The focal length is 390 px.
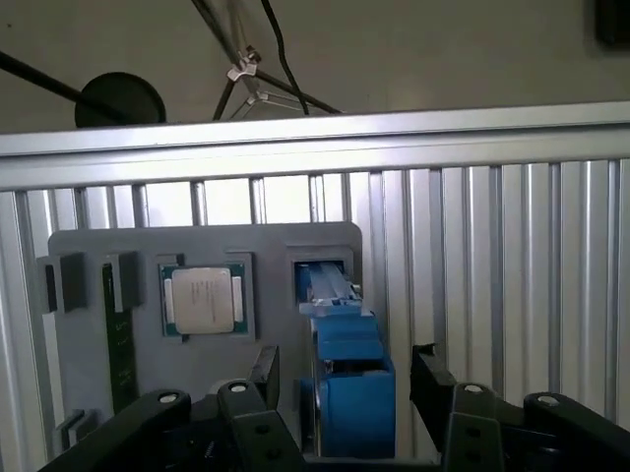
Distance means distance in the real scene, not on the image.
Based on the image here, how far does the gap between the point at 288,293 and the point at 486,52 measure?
1.074m

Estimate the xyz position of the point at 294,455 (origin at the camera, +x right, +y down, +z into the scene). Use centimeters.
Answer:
(-0.4, 4.4, 7.9)

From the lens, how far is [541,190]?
10.31 inches

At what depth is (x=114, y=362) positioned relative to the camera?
240mm

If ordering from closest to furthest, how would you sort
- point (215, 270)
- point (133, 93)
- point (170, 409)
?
point (170, 409) < point (215, 270) < point (133, 93)

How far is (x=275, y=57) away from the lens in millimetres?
1045

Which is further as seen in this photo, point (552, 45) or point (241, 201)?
point (552, 45)

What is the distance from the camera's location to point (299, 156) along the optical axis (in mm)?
259

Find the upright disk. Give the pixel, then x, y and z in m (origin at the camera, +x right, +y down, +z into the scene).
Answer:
(346, 414), at (0.009, 0.048, 0.108)

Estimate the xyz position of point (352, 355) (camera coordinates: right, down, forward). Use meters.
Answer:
(0.011, 0.034, 0.114)

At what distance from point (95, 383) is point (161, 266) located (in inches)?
3.77

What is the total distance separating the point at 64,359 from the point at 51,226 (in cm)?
9.0

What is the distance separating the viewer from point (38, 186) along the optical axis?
10.18 inches

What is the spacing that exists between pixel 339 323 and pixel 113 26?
4.074 feet

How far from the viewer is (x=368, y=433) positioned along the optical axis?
4.27 inches

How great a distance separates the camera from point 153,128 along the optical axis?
0.257m

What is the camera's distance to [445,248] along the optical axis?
263mm

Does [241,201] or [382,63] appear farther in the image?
[382,63]
